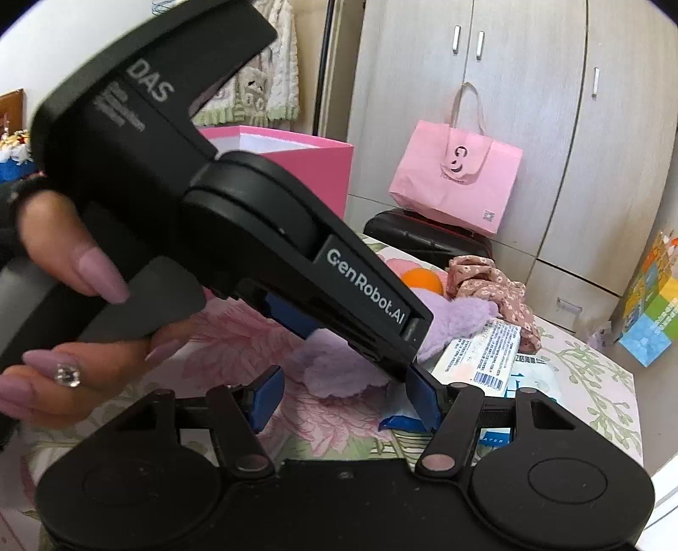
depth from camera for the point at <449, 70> 70.4 centimeters
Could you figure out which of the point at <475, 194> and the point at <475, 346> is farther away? The point at <475, 194>
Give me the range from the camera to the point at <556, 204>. 74.0 centimeters
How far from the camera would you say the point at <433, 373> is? 15.6 centimeters
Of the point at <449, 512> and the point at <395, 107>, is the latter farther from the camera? Yes
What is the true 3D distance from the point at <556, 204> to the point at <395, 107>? 56.9 centimeters
